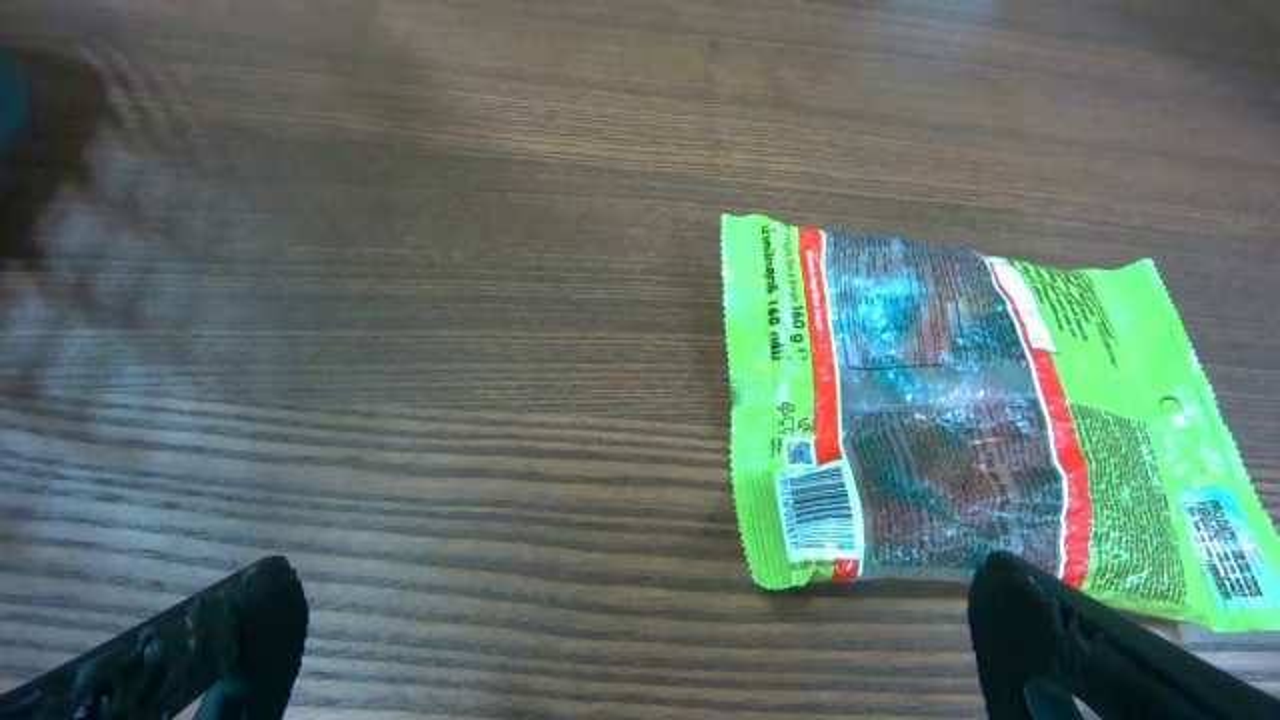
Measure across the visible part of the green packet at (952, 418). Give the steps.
Actual size ≈ 17.6 cm
Edge pixels: (732, 399), (1232, 444)
Apparent size = √((1232 - 732)² + (444 - 399)²) = 502 px
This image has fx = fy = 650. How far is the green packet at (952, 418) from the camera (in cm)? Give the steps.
Distance = focal length × actual size / apparent size = 650 × 17.6 / 502 = 22.8 cm
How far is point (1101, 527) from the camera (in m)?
0.198
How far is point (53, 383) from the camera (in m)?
0.197
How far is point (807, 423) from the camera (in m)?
0.214
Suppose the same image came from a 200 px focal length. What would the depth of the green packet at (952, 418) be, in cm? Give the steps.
Distance = focal length × actual size / apparent size = 200 × 17.6 / 502 = 7.0 cm
